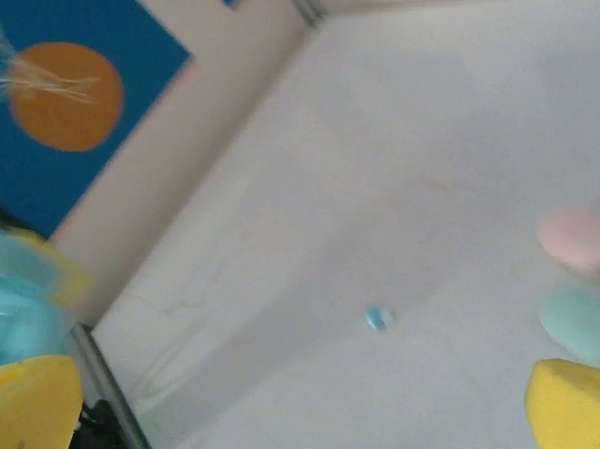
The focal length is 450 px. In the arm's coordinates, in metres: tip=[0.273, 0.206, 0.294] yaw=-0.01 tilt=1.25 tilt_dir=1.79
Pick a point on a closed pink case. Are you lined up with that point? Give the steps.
Closed pink case: at (583, 242)
Spot straight below the gripper: below the image
Gap right in the image ≈ 0.076 m
Gap up in the image ≈ 0.166 m
Image right, in the arm's axes = (cos(yaw), sin(yaw)) = (cos(-0.01), sin(-0.01)) = (1.000, -0.010)
Image up, in the arm's axes = (-sin(yaw), cos(yaw)) = (0.010, 1.000)
Move = gap right * image right + gap up * image up = 0.076 * (1.000, -0.010) + 0.166 * (0.010, 1.000) = (0.078, 0.165) m
Goal = tip + move = (0.273, 0.206) + (0.078, 0.165) = (0.351, 0.371) m
Distance to move = sqrt(0.078^2 + 0.165^2) = 0.183 m
Lined up (within 0.02 m)? 0.183 >= 0.02, so no
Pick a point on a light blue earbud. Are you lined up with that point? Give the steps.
Light blue earbud: at (378, 317)
Spot straight below the gripper: below the image
Gap right in the image ≈ -0.101 m
Gap up in the image ≈ 0.168 m
Image right, in the arm's axes = (cos(yaw), sin(yaw)) = (cos(-0.01), sin(-0.01)) = (1.000, -0.010)
Image up, in the arm's axes = (-sin(yaw), cos(yaw)) = (0.010, 1.000)
Move = gap right * image right + gap up * image up = -0.101 * (1.000, -0.010) + 0.168 * (0.010, 1.000) = (-0.099, 0.169) m
Goal = tip + move = (0.273, 0.206) + (-0.099, 0.169) = (0.174, 0.375) m
Distance to move = sqrt((-0.099)^2 + 0.169^2) = 0.196 m
Lined up (within 0.02 m)? 0.196 >= 0.02, so no
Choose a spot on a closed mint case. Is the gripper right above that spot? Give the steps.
Closed mint case: at (588, 328)
Spot straight below the gripper: below the image
Gap right in the image ≈ 0.055 m
Gap up in the image ≈ 0.104 m
Image right, in the arm's axes = (cos(yaw), sin(yaw)) = (cos(-0.01), sin(-0.01)) = (1.000, -0.010)
Image up, in the arm's axes = (-sin(yaw), cos(yaw)) = (0.010, 1.000)
Move = gap right * image right + gap up * image up = 0.055 * (1.000, -0.010) + 0.104 * (0.010, 1.000) = (0.056, 0.103) m
Goal = tip + move = (0.273, 0.206) + (0.056, 0.103) = (0.329, 0.309) m
Distance to move = sqrt(0.056^2 + 0.103^2) = 0.117 m
Lined up (within 0.02 m)? 0.117 >= 0.02, so no
